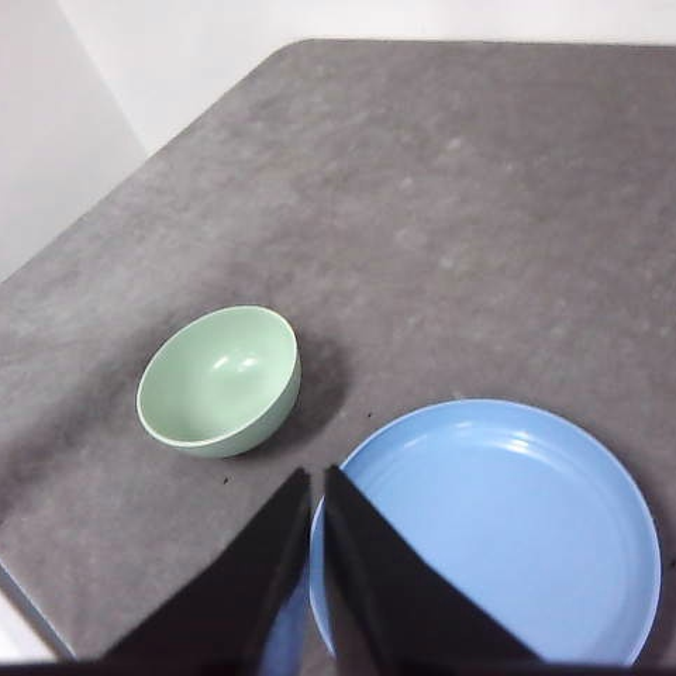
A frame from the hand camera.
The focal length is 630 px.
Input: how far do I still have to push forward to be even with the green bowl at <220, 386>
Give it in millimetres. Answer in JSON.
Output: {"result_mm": 401}
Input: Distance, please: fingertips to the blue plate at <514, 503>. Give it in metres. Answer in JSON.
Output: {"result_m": 0.318}
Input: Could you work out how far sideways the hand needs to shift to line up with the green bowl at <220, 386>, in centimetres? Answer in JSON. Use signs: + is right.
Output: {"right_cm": -8.3}
